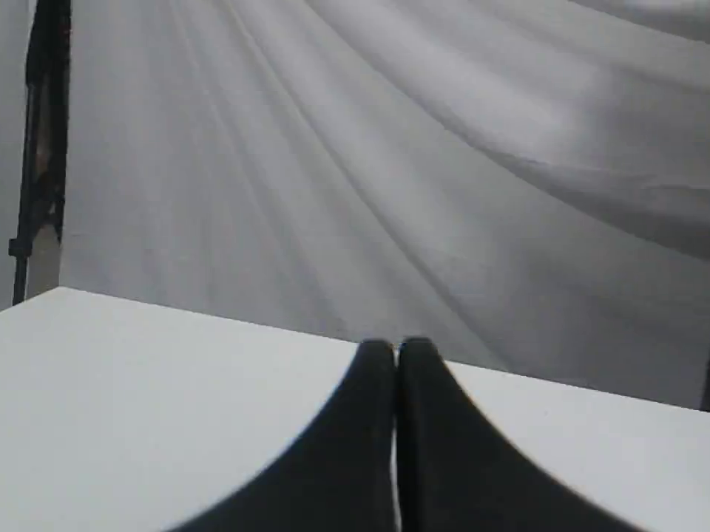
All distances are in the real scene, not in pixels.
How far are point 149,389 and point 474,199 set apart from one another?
20.20 inches

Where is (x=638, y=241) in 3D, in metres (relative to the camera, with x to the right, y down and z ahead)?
(0.366, -0.031, 0.846)

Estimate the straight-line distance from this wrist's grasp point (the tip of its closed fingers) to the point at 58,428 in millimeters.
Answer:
385

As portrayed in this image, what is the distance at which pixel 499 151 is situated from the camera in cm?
85.2

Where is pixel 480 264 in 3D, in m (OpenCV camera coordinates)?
(0.168, -0.002, 0.884)

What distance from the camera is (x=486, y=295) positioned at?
890 mm

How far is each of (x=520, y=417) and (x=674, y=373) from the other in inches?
18.54

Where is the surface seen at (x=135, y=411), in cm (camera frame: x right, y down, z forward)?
(-14.8, 9.8, 46.8)

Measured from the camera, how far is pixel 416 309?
90.9 centimetres

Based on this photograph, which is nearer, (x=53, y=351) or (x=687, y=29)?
(x=53, y=351)

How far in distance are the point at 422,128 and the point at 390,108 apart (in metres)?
0.050

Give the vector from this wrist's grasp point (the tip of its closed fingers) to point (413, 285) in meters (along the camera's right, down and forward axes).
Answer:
(0.071, 0.004, 0.781)

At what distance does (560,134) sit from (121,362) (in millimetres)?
589

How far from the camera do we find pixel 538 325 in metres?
0.890

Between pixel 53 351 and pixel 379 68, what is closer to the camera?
pixel 53 351

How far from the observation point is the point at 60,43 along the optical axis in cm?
92.3

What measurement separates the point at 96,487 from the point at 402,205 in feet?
1.875

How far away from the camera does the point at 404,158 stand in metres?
0.872

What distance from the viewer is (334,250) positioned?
3.000 feet

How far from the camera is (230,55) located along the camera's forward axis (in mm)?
875

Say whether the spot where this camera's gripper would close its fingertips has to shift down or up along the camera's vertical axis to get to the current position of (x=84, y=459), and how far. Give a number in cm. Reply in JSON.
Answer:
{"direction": "down", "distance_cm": 9.3}

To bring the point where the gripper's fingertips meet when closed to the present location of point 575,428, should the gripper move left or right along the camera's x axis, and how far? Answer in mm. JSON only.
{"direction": "right", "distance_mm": 157}

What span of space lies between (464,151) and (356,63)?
7.10 inches

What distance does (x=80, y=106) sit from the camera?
0.942m
